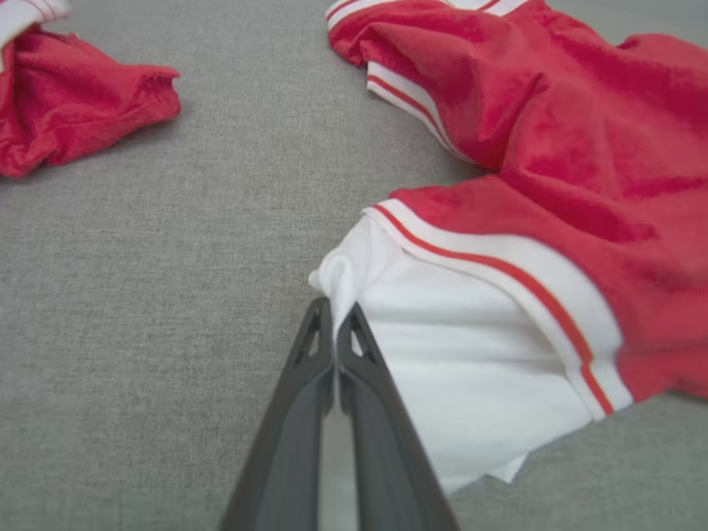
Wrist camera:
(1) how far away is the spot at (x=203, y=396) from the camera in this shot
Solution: Approximately 128mm.
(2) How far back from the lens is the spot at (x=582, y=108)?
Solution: Approximately 172mm.
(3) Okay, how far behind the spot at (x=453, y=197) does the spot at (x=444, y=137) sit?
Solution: Roughly 32mm farther from the camera.
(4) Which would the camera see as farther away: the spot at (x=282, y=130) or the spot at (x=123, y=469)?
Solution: My answer is the spot at (x=282, y=130).
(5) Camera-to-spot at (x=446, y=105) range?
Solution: It's 192mm away.
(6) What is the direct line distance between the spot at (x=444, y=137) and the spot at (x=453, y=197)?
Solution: 50mm
